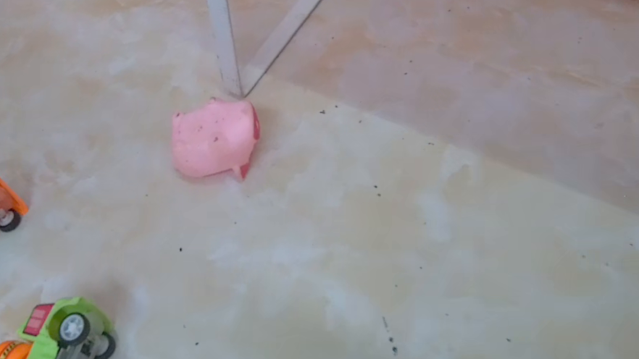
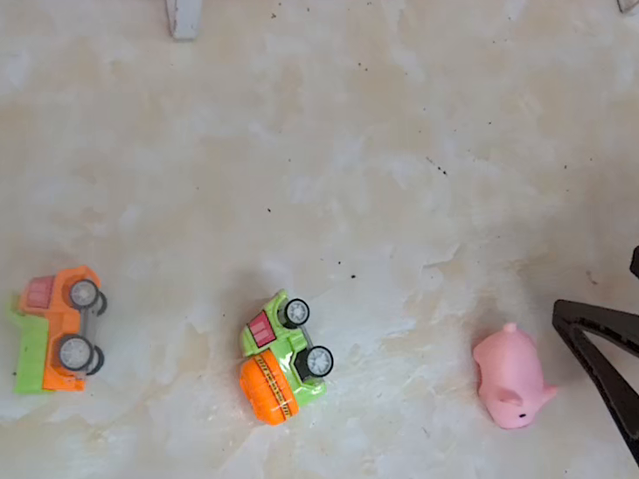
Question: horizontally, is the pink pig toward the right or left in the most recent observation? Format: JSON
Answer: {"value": "right"}

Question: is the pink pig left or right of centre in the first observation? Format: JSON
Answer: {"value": "left"}

